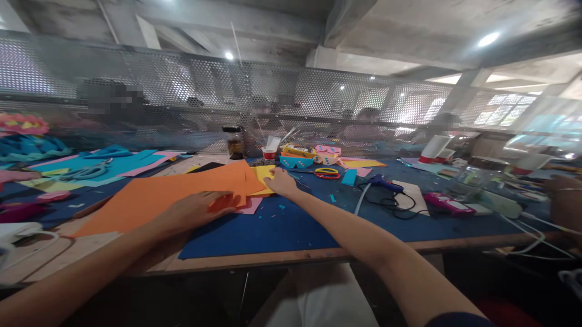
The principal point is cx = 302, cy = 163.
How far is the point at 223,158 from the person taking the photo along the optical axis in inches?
25.96

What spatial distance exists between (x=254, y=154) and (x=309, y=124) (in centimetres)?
98.0

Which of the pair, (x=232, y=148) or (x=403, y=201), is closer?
(x=403, y=201)

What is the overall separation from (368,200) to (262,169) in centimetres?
38.9

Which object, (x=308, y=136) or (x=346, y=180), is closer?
(x=346, y=180)

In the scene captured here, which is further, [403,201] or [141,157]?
[141,157]

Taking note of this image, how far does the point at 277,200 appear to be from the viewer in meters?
0.39

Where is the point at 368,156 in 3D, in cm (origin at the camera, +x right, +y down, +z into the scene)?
(39.4, -5.9, 84.9)

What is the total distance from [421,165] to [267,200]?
0.86m

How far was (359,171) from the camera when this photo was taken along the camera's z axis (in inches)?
24.49

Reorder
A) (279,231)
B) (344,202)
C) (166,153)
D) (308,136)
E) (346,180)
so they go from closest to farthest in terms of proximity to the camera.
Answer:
1. (279,231)
2. (344,202)
3. (346,180)
4. (166,153)
5. (308,136)

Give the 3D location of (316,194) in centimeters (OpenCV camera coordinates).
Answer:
(4.5, 12.2, 43.4)

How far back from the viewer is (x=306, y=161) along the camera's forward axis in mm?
612

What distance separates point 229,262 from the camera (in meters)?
0.23

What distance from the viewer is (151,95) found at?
68.6 cm

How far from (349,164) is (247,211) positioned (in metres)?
0.54

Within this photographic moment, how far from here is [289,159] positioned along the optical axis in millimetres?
604

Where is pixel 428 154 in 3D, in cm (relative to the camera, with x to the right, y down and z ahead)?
(69.5, -7.0, 78.2)

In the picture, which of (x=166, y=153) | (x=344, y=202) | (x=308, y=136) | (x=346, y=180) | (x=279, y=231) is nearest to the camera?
(x=279, y=231)

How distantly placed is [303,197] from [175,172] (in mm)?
507

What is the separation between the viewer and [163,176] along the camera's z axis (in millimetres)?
474

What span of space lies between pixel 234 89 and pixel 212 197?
56.1cm

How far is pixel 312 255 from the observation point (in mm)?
255
